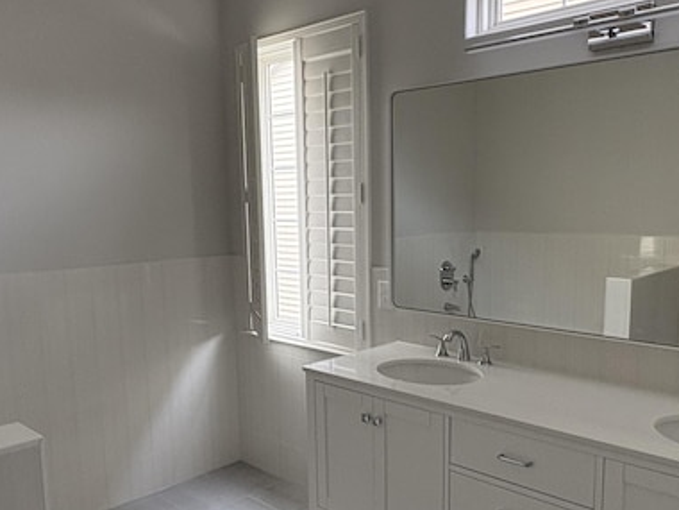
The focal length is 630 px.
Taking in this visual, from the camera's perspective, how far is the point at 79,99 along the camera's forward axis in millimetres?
2919

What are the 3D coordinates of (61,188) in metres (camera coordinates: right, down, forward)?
(-1.23, -0.29, 2.88)

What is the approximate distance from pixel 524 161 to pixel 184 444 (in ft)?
7.45

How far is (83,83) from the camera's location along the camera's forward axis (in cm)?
293

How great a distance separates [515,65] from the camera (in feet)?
7.41

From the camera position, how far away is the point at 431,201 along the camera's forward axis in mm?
2563

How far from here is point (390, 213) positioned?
267 cm

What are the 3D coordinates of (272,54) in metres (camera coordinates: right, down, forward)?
(-0.32, -0.97, 3.17)

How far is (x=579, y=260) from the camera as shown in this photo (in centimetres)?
213

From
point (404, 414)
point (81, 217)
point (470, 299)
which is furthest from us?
point (81, 217)

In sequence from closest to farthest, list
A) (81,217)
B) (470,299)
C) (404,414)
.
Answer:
(404,414), (470,299), (81,217)

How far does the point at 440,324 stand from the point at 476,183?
579mm

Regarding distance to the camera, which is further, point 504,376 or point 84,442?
point 84,442

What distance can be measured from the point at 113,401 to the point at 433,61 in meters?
2.14

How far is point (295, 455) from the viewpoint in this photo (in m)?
3.21

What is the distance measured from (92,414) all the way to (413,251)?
5.61ft

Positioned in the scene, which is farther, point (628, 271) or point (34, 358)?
point (34, 358)

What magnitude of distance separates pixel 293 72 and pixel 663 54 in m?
1.67

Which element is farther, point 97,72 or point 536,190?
point 97,72

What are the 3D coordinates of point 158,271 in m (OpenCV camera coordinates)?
(-0.91, 0.09, 3.21)

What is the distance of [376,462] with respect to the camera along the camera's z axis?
2.11m

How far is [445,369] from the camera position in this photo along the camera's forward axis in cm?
237

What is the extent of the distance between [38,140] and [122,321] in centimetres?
89
